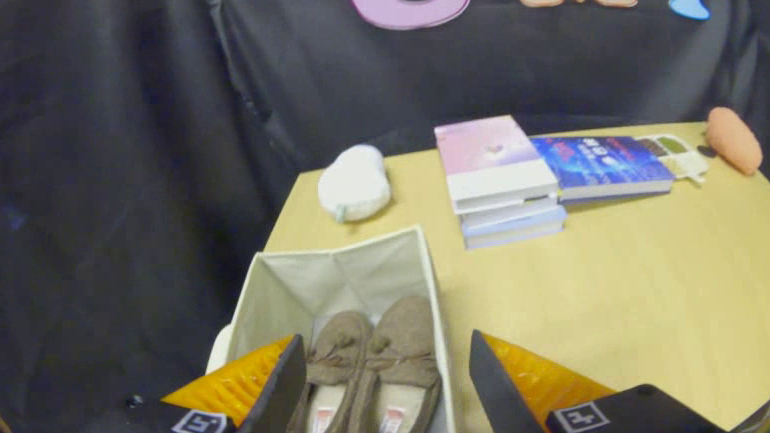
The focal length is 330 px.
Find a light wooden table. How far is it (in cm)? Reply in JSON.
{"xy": [642, 288], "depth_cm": 34.7}
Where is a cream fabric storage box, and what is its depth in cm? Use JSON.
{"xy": [342, 273], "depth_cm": 35.7}
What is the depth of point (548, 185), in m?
0.43
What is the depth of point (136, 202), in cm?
46.8
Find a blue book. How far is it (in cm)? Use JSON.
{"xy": [602, 166], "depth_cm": 47.7}
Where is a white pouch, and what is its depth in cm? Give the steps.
Pixel: (354, 183)
Edge pixels: (318, 194), (387, 175)
Span in the image = √((387 − 318)² + (194 − 175)²) = 72 px
Actual span ≈ 13.2 cm
Depth = focal length × actual span / span in the image = 330 × 13.2 / 72 = 60.5 cm
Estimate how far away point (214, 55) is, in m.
0.63
